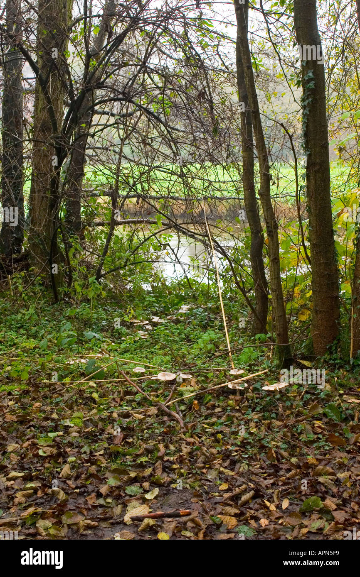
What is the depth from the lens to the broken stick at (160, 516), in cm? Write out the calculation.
Edge pixels: (130, 518), (191, 512)
Real span across the line of sight ≈ 34.3 cm
Span in pixels = √((191 - 130)² + (518 - 512)²) = 61 px
Focal length ≈ 480 px
Distance = focal length · real span / span in pixels = 480 · 34.3 / 61 = 269.9 cm
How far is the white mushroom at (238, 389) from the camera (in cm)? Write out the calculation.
Edge pixels: (227, 386), (247, 386)
Real span across the line of sight ≈ 16.4 cm
Span in pixels = 247 - 227 = 20 px
Distance = focal length · real span / span in pixels = 480 · 16.4 / 20 = 393.6 cm
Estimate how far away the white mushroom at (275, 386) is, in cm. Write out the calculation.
Edge pixels: (262, 390), (288, 383)
Real span across the line of sight ≈ 20.0 cm
Span in pixels = √((288 - 262)² + (390 - 383)²) = 27 px
Distance = focal length · real span / span in pixels = 480 · 20.0 / 27 = 355.6 cm
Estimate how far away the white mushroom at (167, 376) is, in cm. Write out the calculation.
Edge pixels: (157, 376), (176, 376)
Real span across the line of sight ≈ 15.8 cm
Span in pixels = 176 - 157 = 19 px
Distance = focal length · real span / span in pixels = 480 · 15.8 / 19 = 399.2 cm
